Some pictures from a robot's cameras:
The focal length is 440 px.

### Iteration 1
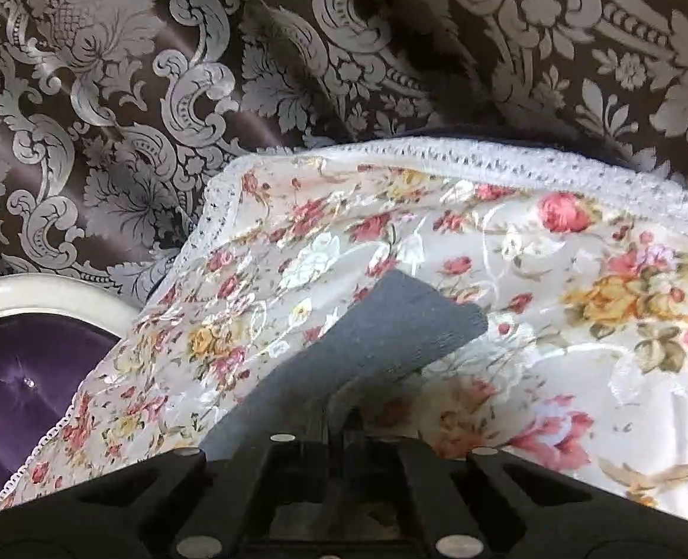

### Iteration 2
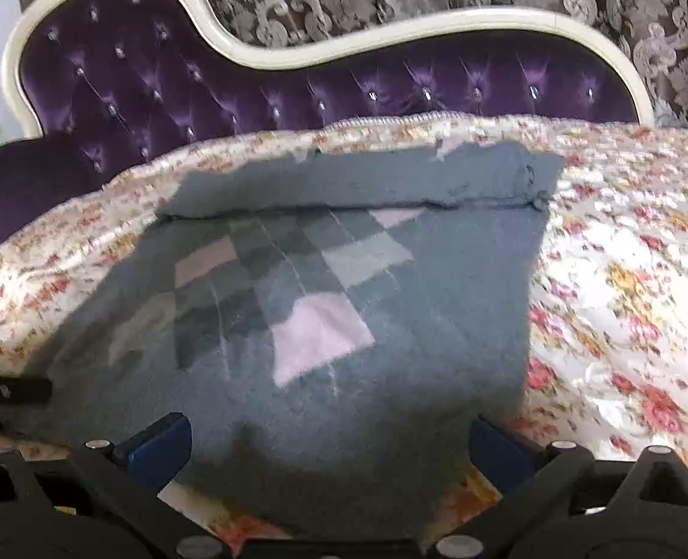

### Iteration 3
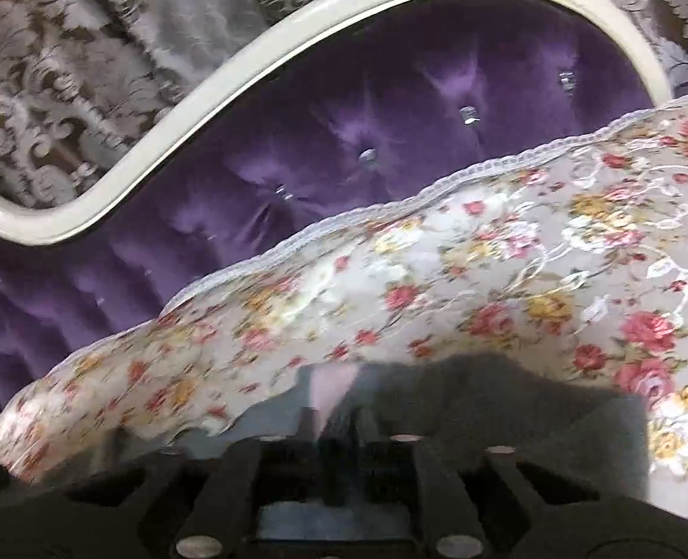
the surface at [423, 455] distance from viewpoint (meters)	0.086
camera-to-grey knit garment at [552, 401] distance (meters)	0.137
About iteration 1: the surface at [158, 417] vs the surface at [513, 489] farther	surface at [158, 417]
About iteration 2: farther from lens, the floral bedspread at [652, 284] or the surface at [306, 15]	surface at [306, 15]
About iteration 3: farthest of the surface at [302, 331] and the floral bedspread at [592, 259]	surface at [302, 331]
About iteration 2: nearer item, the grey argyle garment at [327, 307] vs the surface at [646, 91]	grey argyle garment at [327, 307]
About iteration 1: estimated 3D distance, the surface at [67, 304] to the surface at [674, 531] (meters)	0.493
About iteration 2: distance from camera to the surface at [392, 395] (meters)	0.184
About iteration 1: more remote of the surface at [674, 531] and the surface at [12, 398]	surface at [12, 398]
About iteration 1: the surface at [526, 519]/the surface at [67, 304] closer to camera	surface at [526, 519]
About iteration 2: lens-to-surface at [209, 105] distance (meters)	0.799
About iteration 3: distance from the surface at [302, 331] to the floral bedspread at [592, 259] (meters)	0.179
